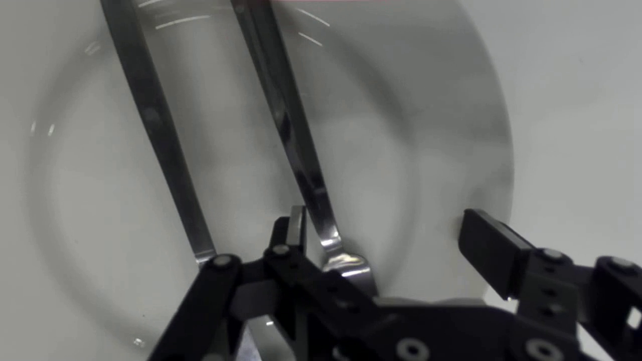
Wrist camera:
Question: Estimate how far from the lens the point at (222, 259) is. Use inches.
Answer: 4.3 inches

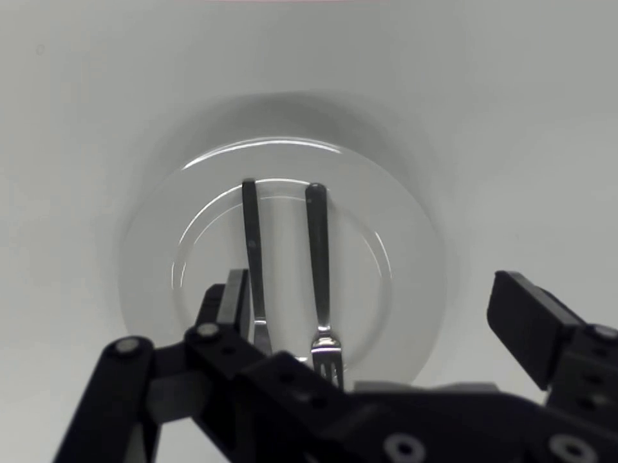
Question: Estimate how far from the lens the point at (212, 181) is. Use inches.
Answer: 13.1 inches

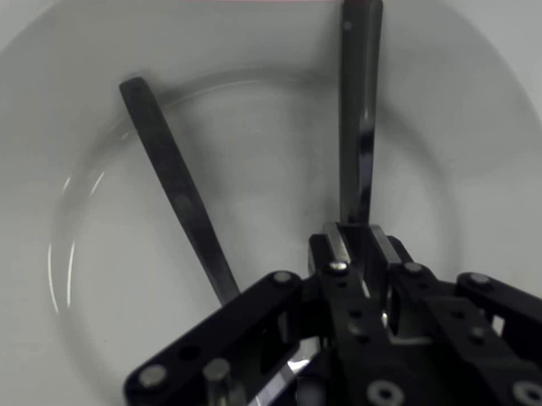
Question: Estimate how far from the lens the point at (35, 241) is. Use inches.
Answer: 6.2 inches

